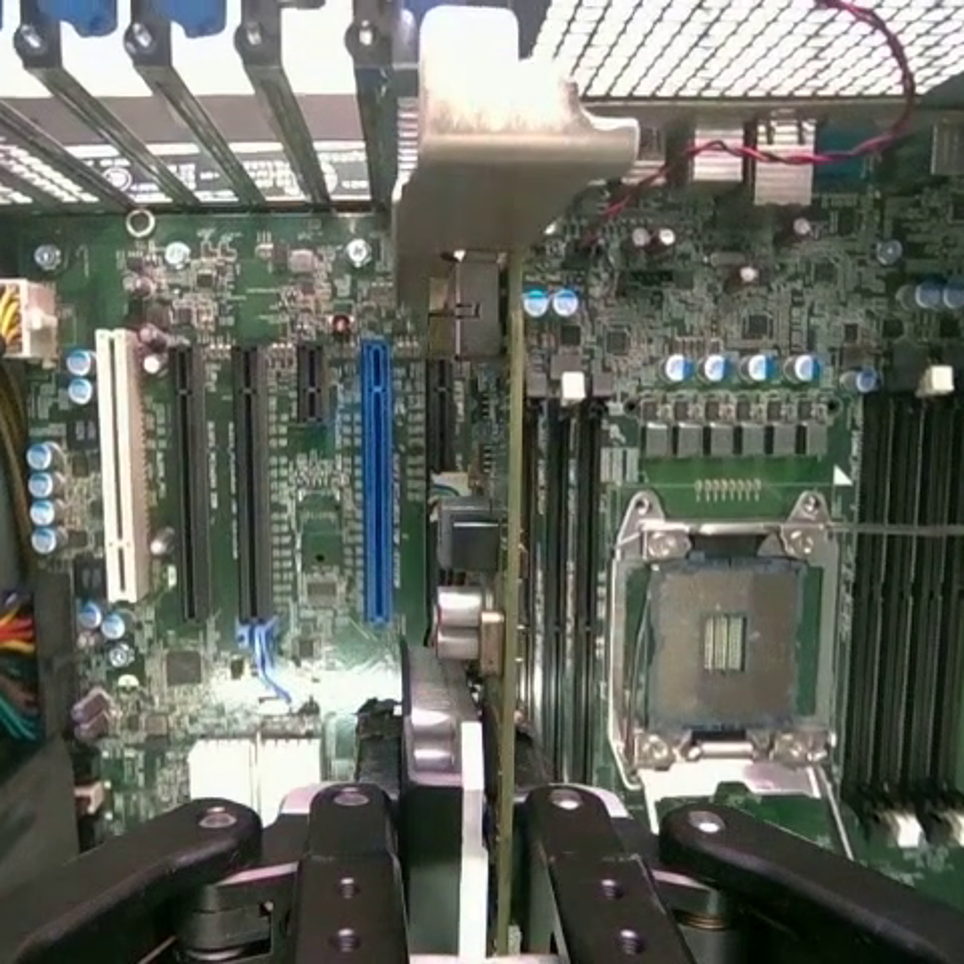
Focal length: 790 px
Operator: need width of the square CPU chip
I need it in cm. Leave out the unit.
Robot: 5
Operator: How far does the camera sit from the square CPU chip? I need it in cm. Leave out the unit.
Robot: 26
